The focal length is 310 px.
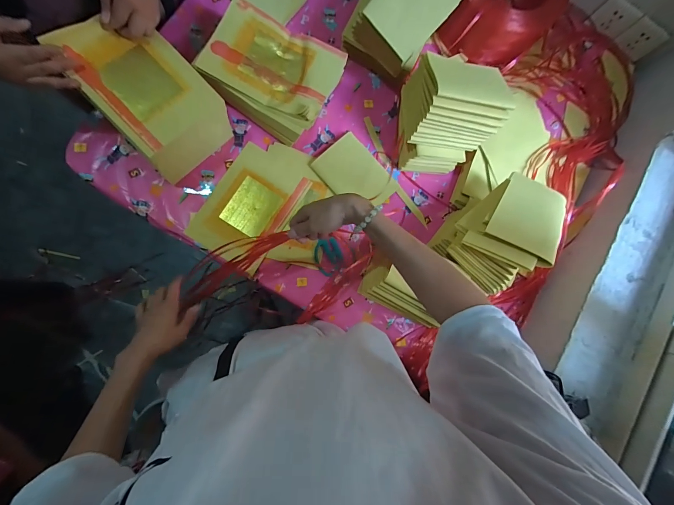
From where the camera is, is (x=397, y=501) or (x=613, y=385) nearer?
(x=397, y=501)

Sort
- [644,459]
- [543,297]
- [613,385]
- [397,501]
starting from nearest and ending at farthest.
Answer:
[397,501]
[644,459]
[613,385]
[543,297]

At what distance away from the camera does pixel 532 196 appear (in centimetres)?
57.1

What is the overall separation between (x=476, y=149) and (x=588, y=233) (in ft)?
1.021

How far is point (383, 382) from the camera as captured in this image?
1.032 ft

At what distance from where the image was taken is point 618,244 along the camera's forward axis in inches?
24.44

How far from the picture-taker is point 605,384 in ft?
1.871

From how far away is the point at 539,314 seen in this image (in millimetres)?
661

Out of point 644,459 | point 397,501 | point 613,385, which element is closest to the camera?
point 397,501

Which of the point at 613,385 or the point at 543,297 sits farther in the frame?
the point at 543,297

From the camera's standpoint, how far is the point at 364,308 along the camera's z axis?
0.663 m

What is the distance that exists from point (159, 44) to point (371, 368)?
24.13 inches

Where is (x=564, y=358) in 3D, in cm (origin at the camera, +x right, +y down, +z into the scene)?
(42.8, 19.8, 58.1)

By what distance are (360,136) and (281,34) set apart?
24.4 cm

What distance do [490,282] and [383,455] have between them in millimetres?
462

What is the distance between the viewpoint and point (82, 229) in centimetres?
121.1

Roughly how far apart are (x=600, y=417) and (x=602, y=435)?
29 millimetres

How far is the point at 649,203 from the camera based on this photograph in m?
0.636

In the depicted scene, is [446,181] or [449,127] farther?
[446,181]

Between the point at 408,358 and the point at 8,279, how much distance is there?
5.537 ft

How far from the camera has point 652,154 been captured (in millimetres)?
662

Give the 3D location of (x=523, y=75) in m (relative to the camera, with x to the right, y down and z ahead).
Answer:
(0.457, -0.433, 0.759)

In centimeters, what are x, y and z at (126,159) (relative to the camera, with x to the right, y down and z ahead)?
(-41.1, -18.2, 60.4)
